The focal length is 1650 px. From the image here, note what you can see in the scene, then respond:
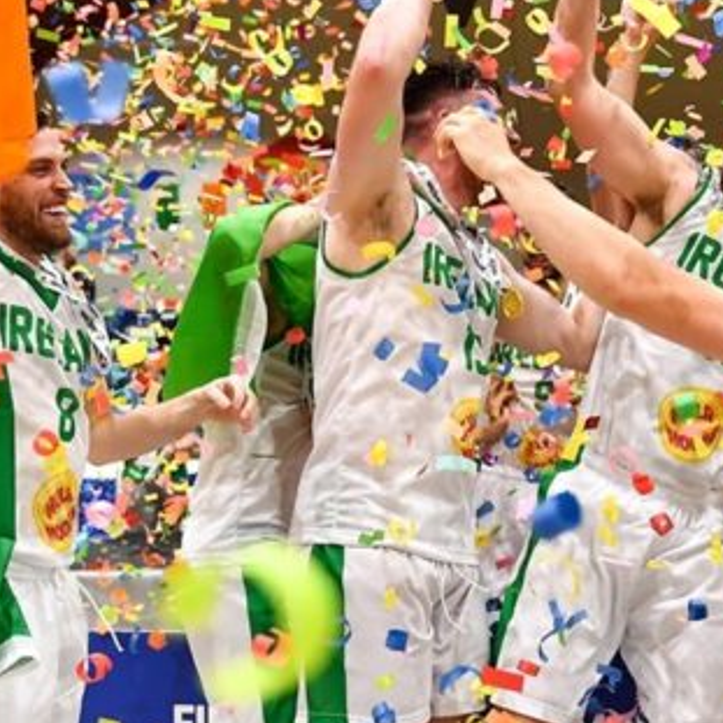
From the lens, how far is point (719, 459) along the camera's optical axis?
3226 mm

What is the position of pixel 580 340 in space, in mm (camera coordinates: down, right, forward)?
(-46, 481, 3612)

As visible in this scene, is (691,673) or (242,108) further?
(242,108)

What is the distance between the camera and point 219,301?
3498mm

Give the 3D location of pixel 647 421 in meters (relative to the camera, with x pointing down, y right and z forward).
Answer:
(0.12, 0.57, 3.26)

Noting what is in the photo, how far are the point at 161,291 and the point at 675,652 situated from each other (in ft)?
10.7

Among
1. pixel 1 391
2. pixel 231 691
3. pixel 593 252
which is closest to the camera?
pixel 593 252

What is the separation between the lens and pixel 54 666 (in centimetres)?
291

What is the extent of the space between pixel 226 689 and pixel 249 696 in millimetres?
99

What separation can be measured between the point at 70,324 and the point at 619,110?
115cm

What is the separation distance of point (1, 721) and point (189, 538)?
0.91m

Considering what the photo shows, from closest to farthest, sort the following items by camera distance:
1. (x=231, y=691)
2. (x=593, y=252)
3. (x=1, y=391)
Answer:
(x=593, y=252)
(x=1, y=391)
(x=231, y=691)

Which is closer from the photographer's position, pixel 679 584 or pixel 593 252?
pixel 593 252

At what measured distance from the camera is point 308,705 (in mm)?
3154

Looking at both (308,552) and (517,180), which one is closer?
(517,180)

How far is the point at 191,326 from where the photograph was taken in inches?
138

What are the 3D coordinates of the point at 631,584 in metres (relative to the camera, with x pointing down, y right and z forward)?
(0.44, 0.53, 3.22)

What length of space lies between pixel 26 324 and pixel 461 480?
0.89 meters

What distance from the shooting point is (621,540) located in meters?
3.23

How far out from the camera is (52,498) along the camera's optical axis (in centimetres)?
299

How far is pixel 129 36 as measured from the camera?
374 inches

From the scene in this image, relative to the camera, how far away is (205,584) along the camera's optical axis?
3.54 meters

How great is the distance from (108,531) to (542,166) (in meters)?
10.1
